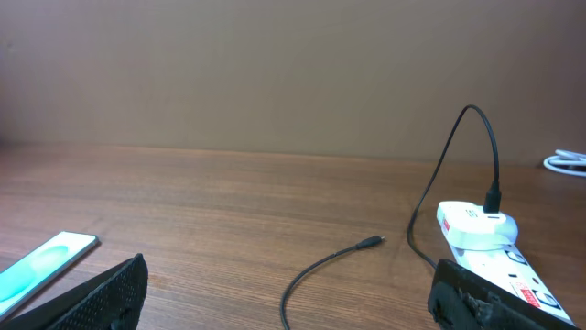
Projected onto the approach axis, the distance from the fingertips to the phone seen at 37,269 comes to 0.196 meters.
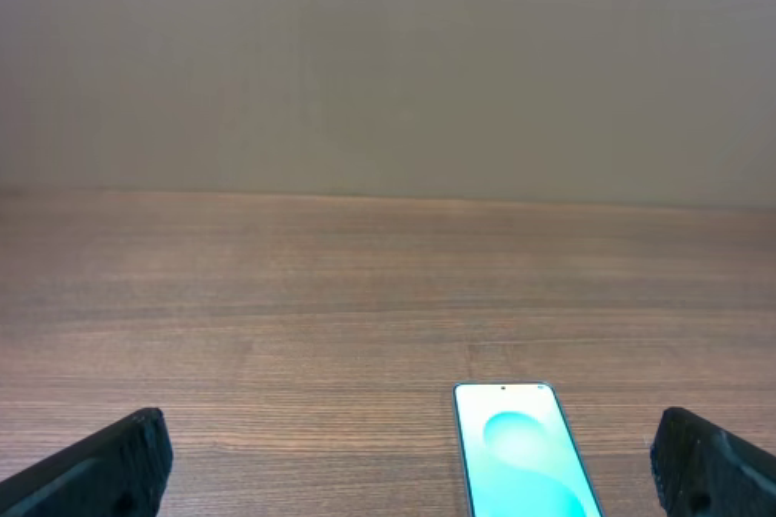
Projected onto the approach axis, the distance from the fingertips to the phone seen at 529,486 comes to 0.119 meters.
